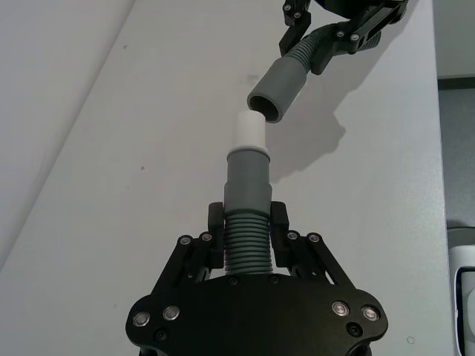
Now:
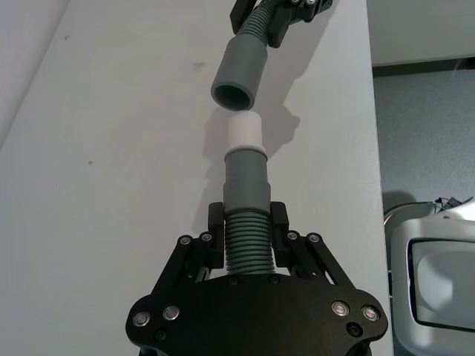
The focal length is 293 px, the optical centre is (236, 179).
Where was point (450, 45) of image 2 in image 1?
out of view
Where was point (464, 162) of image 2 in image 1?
out of view
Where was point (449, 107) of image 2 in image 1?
out of view
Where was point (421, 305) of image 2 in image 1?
[471, 340]
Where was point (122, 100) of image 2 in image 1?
[174, 106]
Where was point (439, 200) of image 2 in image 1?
out of view
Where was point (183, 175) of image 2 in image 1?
hidden
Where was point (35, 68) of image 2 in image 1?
[97, 74]
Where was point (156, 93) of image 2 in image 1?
[207, 101]
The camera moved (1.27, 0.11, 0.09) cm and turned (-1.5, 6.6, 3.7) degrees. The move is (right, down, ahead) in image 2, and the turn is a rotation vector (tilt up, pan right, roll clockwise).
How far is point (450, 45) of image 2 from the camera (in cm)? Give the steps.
In image 1: out of view, so can't triangulate
Depth by eye ~ 108.0 cm
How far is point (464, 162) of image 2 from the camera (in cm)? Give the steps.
In image 1: out of view, so can't triangulate
Depth by eye ~ 105.9 cm
